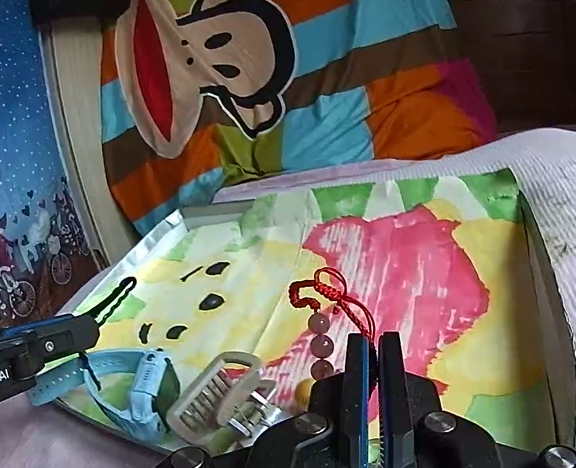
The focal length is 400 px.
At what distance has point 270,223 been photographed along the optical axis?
374 millimetres

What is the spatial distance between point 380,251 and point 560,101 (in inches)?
55.75

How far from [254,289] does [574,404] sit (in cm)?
24.4

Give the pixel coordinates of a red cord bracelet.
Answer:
(327, 300)

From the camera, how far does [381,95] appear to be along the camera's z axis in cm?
116.6

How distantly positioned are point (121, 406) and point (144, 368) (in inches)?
2.33

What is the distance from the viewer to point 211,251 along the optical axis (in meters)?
0.38

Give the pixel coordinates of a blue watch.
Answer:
(131,383)

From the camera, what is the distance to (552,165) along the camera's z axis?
301mm

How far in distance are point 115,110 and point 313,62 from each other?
2.385 feet

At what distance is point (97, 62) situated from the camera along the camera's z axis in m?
1.25

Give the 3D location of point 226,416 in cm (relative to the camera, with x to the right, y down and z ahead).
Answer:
(-3.1, 8.3, 16.8)

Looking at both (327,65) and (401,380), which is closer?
(401,380)

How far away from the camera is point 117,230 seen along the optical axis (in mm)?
1367

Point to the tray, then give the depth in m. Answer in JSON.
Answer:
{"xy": [548, 300], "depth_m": 0.188}

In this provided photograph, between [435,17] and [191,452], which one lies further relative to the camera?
[435,17]

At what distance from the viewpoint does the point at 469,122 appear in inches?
40.72

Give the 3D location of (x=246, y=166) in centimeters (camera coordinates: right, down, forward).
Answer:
(-13.4, -21.2, 123.9)

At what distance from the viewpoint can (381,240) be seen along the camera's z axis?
30.8 centimetres

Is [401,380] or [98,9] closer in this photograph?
[401,380]
